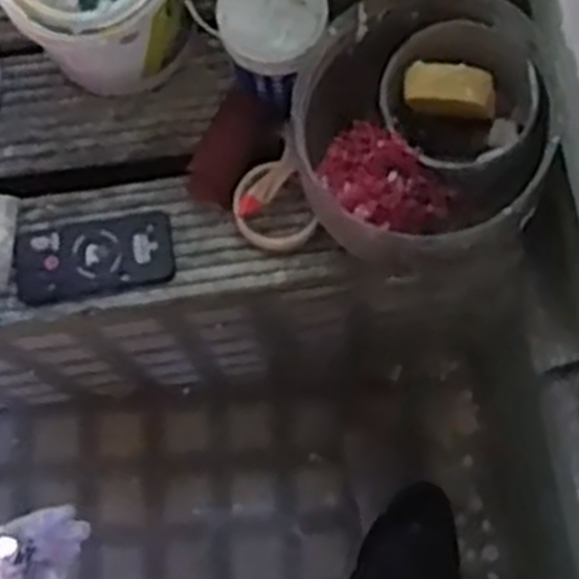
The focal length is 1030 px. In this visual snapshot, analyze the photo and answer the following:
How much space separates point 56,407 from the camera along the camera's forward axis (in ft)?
5.209

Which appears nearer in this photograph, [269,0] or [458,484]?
[269,0]

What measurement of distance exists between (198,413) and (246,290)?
1.729 feet

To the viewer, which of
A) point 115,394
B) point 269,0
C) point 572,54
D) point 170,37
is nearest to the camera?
point 572,54

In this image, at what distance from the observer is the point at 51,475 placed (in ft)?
5.196

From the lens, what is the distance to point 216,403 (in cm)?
159.3

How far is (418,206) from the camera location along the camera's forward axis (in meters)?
0.971

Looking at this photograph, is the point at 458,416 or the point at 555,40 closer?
the point at 555,40

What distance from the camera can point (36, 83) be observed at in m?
1.154

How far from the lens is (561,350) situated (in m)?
1.081

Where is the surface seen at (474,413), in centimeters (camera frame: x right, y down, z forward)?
(28.3, 18.9, 157.8)

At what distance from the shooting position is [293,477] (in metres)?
1.558

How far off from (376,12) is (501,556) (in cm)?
90.7

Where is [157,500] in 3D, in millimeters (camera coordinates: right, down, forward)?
(-202, 321, 1582)

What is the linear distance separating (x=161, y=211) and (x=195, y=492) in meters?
0.616

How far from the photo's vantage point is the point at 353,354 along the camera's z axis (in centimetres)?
154.6

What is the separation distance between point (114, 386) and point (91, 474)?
6.52 inches

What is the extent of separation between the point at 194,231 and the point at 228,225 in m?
0.037

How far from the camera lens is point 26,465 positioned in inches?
62.28

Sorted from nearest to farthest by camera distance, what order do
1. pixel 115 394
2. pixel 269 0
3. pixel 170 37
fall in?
1. pixel 269 0
2. pixel 170 37
3. pixel 115 394

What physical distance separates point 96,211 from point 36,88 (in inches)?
6.38

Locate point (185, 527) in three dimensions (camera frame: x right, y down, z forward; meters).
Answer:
(-0.155, 0.353, 1.543)

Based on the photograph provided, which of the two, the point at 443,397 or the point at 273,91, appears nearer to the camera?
the point at 273,91
